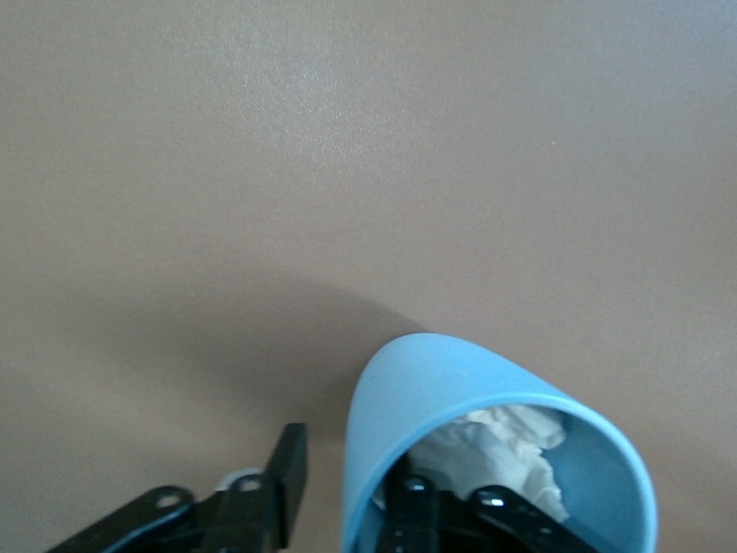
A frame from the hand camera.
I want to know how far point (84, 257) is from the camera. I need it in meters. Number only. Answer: 0.185
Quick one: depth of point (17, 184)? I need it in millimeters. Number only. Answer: 178
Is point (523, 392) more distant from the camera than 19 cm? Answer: No
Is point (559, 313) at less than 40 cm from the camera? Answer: Yes
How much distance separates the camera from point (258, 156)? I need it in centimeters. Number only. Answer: 18.6
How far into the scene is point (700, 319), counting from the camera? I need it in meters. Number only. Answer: 0.215
